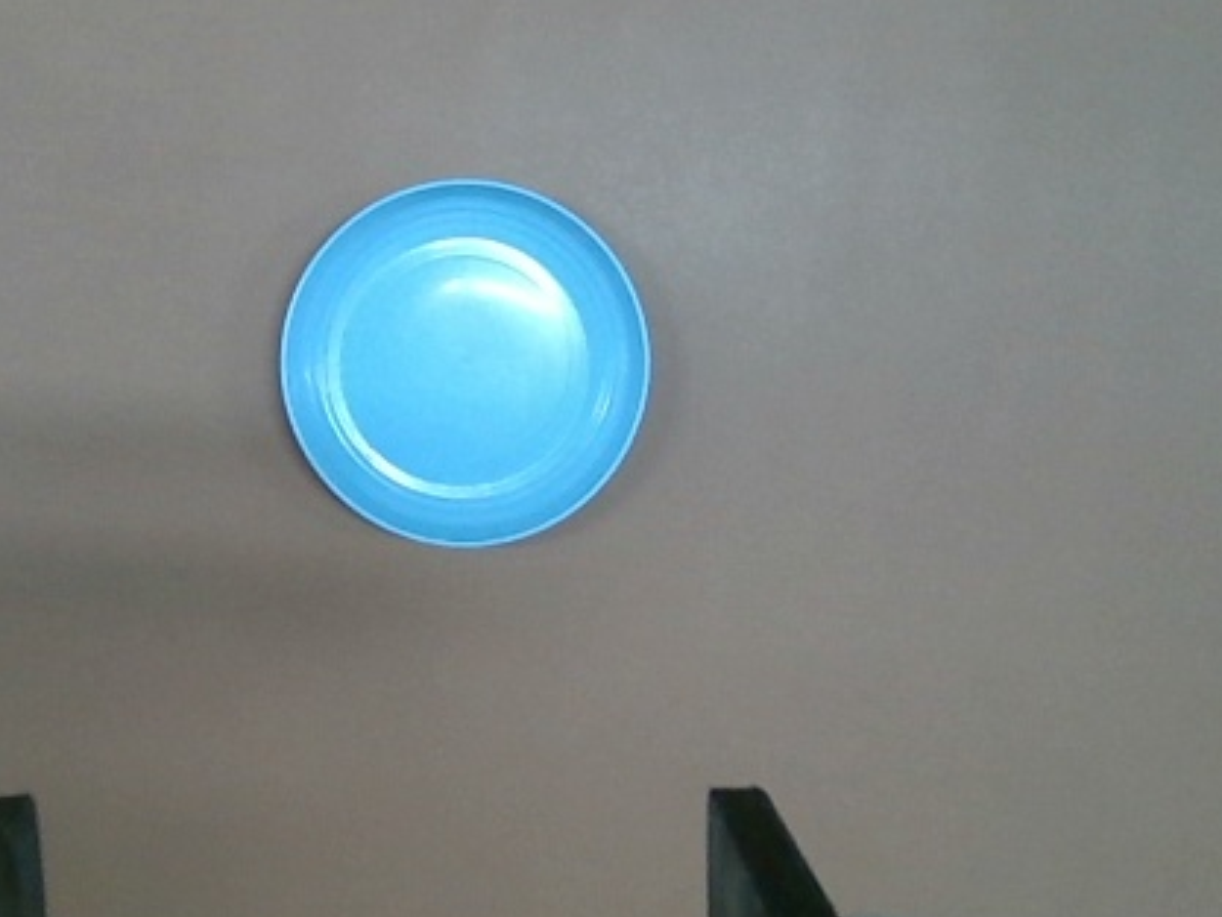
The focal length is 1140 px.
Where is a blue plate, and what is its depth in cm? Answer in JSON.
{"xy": [467, 358], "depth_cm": 62.7}
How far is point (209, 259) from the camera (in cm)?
62.8
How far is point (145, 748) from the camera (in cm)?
65.5
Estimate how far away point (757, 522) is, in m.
0.636
